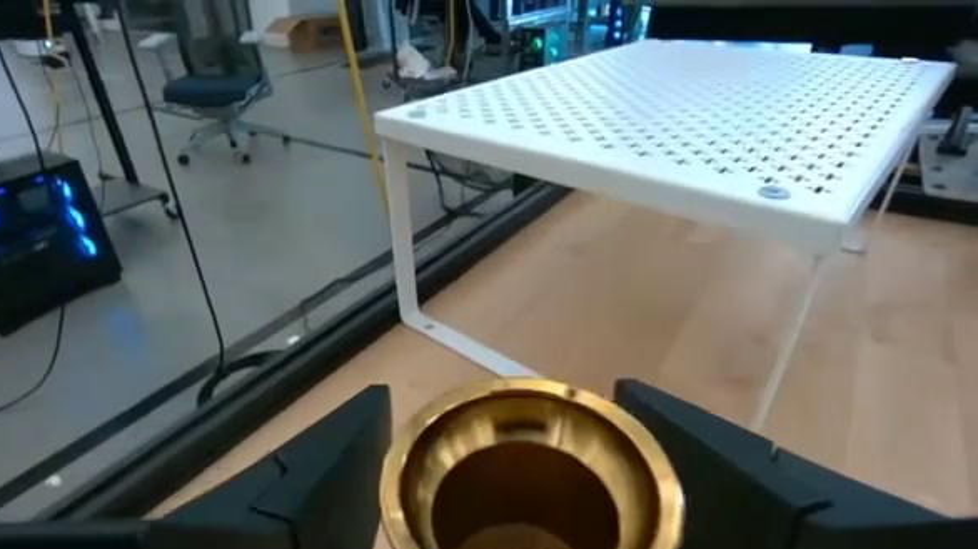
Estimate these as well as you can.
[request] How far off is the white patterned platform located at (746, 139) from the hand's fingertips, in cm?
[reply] 19.0
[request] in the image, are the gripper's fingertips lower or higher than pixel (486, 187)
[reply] lower
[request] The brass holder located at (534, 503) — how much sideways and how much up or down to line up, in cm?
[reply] 0.5 right / 0.8 down
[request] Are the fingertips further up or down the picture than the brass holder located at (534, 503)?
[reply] up
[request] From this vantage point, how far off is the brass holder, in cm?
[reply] 9.3
